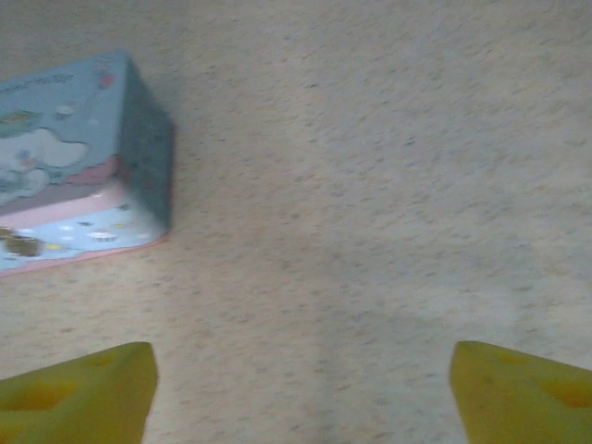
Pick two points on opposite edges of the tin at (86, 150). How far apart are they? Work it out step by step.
True span: about 14.6 cm
Edge pixels: (86, 59), (86, 257)
Span in the image = 257 - 59 = 198 px
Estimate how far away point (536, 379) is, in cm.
7.0
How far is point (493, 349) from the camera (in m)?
0.083
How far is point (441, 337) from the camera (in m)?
0.208
